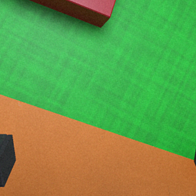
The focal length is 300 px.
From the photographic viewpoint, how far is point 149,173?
0.29 m

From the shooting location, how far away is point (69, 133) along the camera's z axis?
0.27 m

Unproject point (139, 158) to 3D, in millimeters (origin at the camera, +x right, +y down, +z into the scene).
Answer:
(40, 58, 287)

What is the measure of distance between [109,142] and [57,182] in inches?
2.28

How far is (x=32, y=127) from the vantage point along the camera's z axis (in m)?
0.27

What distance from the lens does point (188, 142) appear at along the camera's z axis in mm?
298

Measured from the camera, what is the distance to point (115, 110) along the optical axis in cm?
28.3

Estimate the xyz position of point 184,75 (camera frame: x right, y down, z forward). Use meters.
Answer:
(0.086, -0.023, 0.297)

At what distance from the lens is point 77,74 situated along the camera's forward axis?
276 millimetres

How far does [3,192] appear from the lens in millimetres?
263

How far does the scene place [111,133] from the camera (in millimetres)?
281

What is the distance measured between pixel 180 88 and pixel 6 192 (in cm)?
18.6

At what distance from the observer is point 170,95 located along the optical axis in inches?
11.59

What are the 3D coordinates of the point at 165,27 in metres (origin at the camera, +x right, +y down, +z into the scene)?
(0.066, -0.069, 0.293)
